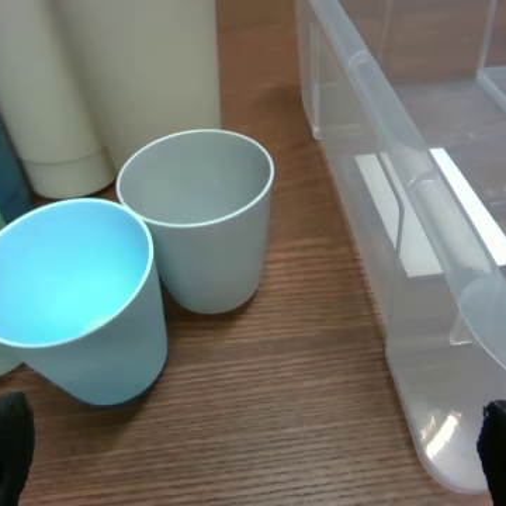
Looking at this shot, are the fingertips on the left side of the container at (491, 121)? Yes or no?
yes
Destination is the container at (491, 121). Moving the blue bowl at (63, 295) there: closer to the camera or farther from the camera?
farther
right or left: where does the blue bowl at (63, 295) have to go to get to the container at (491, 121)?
right
